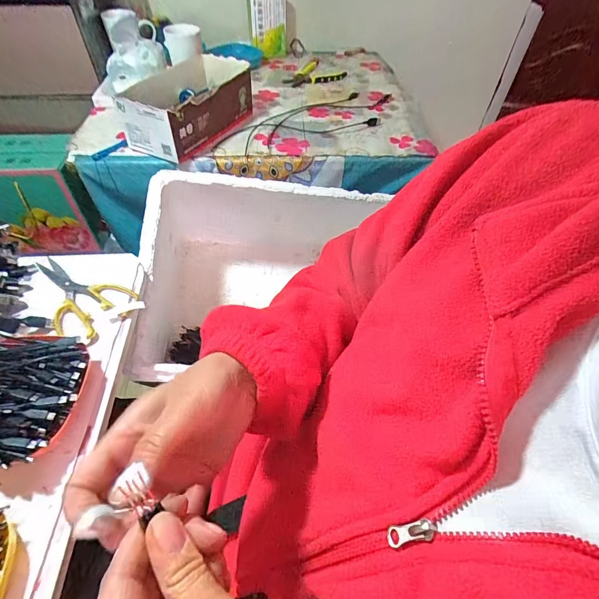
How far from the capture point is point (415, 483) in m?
0.210

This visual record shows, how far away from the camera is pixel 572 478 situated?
0.165m

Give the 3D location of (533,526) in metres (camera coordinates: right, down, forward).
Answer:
(0.112, 0.108, 0.171)

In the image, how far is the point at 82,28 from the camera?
73.9 cm

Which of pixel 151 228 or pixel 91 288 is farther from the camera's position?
pixel 151 228

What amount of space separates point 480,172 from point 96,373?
43.0cm

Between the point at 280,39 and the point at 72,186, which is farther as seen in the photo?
the point at 280,39

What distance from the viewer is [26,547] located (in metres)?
0.311

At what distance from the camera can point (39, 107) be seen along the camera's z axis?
770 mm

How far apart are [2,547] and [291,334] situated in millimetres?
285

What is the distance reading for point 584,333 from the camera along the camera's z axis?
0.169 metres

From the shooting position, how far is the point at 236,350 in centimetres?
27.3

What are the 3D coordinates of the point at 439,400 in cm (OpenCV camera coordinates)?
(8.3, 6.0, 21.2)

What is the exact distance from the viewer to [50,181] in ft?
2.522

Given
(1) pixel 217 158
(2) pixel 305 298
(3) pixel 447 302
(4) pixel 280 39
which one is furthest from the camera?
(4) pixel 280 39

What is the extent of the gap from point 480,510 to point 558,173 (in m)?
0.190

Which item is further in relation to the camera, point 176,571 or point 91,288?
point 91,288

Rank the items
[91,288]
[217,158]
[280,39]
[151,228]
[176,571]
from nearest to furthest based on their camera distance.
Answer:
[176,571] → [91,288] → [151,228] → [217,158] → [280,39]

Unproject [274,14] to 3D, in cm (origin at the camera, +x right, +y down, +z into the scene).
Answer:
(-6.3, -70.3, 88.4)

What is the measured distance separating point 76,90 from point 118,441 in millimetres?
837

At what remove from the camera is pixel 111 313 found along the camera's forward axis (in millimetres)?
463

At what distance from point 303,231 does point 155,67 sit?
47.4 cm

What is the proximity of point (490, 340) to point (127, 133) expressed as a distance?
0.714 metres
